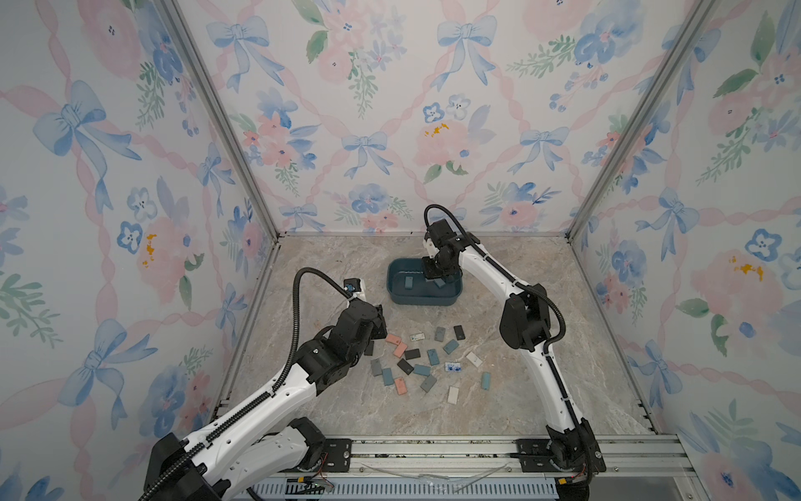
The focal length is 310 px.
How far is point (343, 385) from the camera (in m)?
0.863
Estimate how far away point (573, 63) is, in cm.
80.8
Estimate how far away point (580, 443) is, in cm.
65.1
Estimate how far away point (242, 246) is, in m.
1.050
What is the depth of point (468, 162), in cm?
102.7
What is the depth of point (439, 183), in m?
1.095
